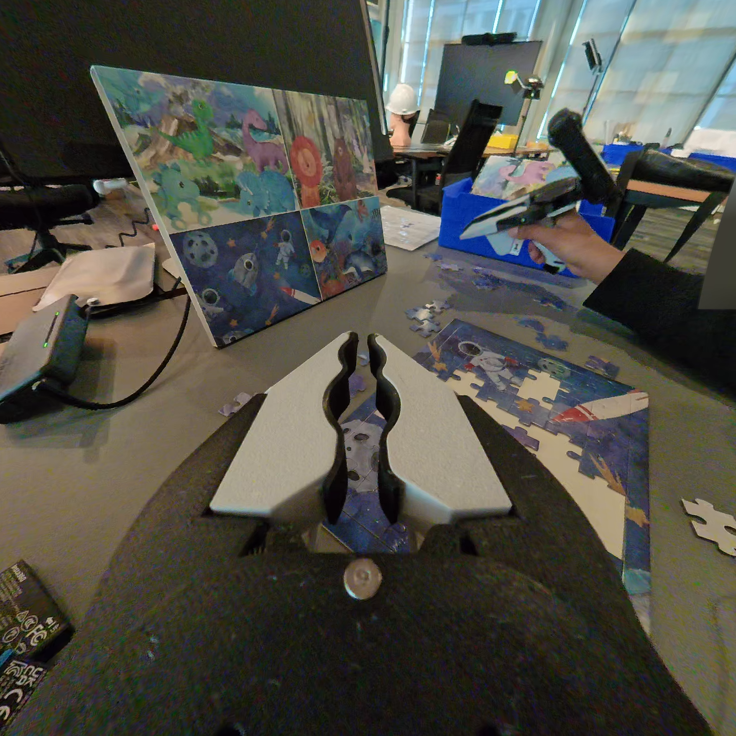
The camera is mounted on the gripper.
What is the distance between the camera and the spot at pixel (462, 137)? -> approx. 1890mm
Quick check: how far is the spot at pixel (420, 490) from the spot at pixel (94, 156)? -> approx. 343mm
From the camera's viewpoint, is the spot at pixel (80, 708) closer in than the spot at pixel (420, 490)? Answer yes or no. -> yes
